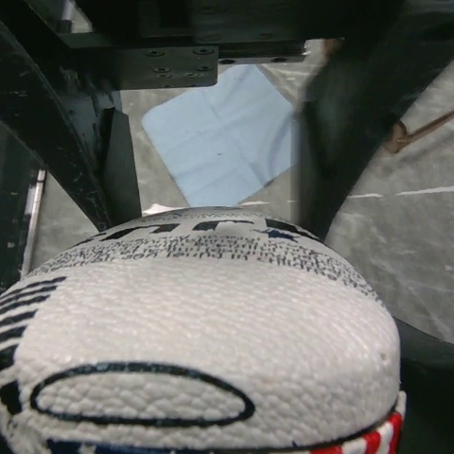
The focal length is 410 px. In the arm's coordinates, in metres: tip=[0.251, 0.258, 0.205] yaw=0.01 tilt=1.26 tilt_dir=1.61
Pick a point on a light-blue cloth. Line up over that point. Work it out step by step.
Light-blue cloth: at (218, 130)
Going straight down, the gripper lands at: (220, 276)
Gap right in the picture ≈ -0.033 m
Gap up in the picture ≈ 0.200 m
Picture right, in the arm's axes = (cos(yaw), sin(yaw)) = (cos(0.01), sin(0.01)) = (1.000, 0.010)
Picture up, in the arm's axes = (-sin(yaw), cos(yaw)) = (-0.010, 1.000)
Move = gap right × picture right + gap up × picture up = -0.033 × (1.000, 0.010) + 0.200 × (-0.010, 1.000) = (-0.035, 0.200) m
New position = tip + move = (0.251, 0.258) + (-0.035, 0.200) = (0.216, 0.458) m
Length of the move = √((-0.035)² + 0.200²) = 0.203 m
Lined up before moving (within 0.02 m)? 0.203 ≥ 0.02, so no
